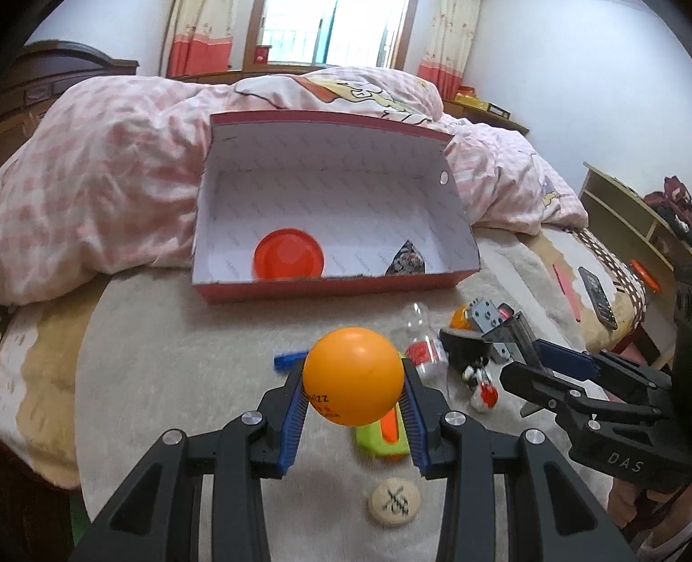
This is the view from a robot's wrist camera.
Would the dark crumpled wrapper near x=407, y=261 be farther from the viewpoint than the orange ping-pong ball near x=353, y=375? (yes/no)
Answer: Yes
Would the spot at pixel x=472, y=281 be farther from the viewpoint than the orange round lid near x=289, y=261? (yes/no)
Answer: Yes
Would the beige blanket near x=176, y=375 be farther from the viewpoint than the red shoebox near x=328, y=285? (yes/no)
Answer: No
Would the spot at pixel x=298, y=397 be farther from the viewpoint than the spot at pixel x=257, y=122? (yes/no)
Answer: No
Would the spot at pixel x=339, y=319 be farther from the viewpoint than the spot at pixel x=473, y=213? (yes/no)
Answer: No
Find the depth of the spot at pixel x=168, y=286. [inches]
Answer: Roughly 9.6 inches
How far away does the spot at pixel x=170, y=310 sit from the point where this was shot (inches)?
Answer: Roughly 8.8 inches
